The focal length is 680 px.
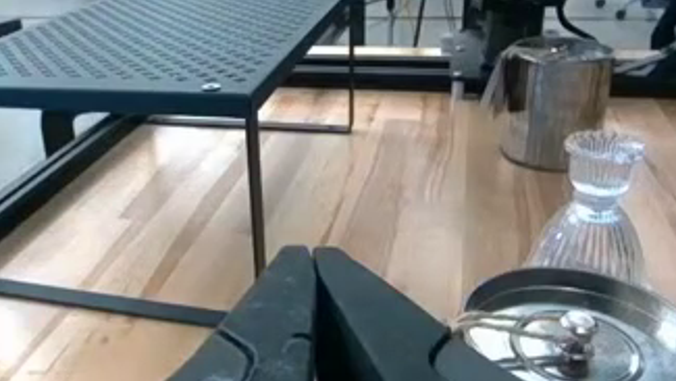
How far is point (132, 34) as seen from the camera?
17.62 inches

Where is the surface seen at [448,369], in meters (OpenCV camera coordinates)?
(0.011, 0.018, 0.069)

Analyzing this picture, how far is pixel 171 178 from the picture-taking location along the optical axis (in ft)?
1.87

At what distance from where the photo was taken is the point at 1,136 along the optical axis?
8.601 feet

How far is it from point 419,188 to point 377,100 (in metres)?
0.21

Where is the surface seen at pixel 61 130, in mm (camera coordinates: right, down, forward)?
(-275, -60, 638)

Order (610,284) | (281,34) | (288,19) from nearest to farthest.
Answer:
(610,284) → (281,34) → (288,19)

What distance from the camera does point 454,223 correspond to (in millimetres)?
499

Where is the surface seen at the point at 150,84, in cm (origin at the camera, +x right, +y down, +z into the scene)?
(-9.8, -5.5, 34.0)

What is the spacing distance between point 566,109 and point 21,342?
43.4cm

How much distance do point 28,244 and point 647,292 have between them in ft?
1.29

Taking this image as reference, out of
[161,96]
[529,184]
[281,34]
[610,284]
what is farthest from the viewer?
[529,184]

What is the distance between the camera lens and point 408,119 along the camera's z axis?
689mm

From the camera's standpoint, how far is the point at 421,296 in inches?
16.41

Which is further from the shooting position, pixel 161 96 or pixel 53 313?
pixel 53 313

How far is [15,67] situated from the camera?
378 mm

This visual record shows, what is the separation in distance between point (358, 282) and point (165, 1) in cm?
51.6

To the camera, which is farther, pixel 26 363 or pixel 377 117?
pixel 377 117

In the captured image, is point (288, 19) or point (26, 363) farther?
point (288, 19)

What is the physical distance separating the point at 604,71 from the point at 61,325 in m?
0.44

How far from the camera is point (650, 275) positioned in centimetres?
43.9

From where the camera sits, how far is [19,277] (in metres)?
0.42

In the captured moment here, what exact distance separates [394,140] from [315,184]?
11.6 centimetres
